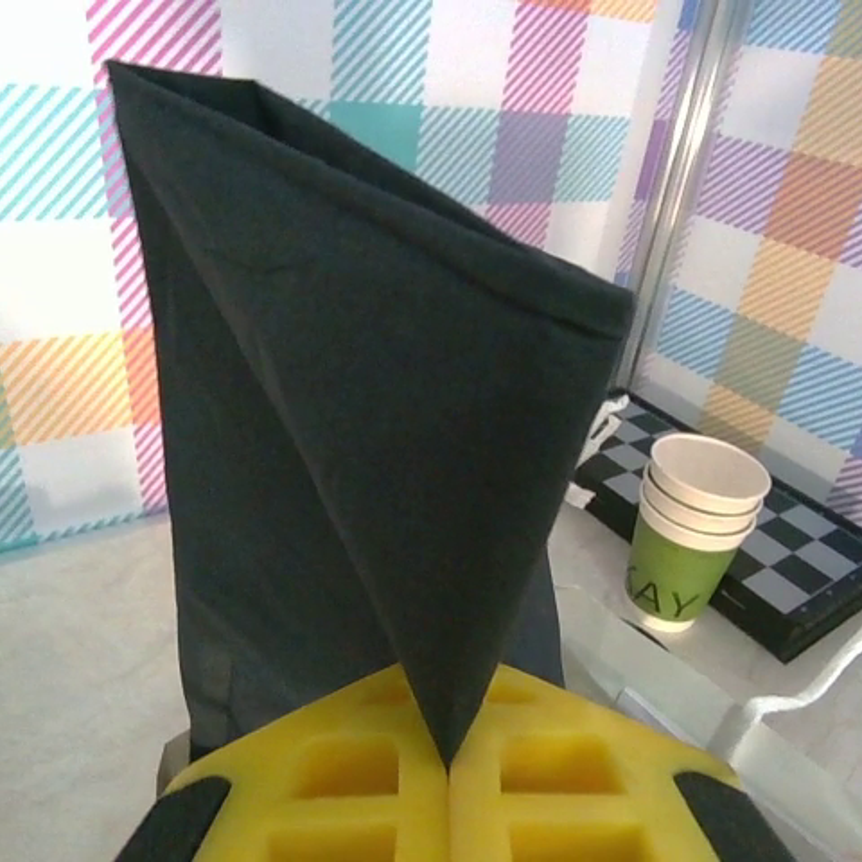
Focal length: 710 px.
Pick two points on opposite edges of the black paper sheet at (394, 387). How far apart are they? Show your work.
True span ≈ 6.0 cm
Edges: (365, 148), (438, 749)
Span in the image = √((438 - 365)² + (749 - 148)²) = 605 px
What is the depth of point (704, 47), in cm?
73.9
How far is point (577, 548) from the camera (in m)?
0.66
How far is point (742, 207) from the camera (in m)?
0.77
